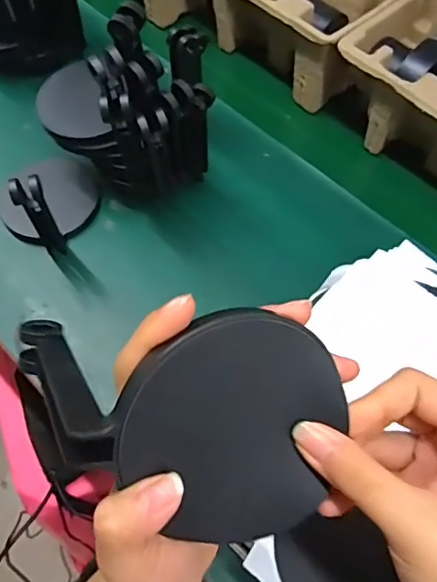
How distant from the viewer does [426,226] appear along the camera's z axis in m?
0.574

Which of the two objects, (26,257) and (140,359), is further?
(26,257)

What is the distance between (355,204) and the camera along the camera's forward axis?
0.554m

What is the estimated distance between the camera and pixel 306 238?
0.547 meters

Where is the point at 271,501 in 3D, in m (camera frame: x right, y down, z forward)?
(0.022, 0.089, 0.232)

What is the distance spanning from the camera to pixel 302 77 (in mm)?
582

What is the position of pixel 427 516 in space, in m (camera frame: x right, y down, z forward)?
(0.076, 0.082, 0.202)

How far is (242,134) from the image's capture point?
0.575 meters

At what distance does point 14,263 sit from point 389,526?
0.439 metres

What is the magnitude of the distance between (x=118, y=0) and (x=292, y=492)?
73.0cm

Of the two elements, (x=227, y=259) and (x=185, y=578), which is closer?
(x=185, y=578)

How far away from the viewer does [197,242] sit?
0.547m

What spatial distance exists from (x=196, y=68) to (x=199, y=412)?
39.6 centimetres

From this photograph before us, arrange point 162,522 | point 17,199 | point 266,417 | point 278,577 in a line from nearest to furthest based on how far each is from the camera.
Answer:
point 162,522, point 266,417, point 278,577, point 17,199

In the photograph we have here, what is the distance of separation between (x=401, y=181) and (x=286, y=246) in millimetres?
151

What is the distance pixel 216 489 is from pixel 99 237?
35.9 centimetres

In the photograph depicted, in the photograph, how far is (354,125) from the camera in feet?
1.981

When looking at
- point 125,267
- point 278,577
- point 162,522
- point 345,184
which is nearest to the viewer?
point 162,522

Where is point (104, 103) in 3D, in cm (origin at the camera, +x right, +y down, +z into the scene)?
(-8.4, -14.0, 40.1)

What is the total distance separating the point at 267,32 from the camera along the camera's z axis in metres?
0.611

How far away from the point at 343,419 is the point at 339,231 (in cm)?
34.0

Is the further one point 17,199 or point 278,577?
point 17,199

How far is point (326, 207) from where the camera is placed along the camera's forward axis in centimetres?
55.7
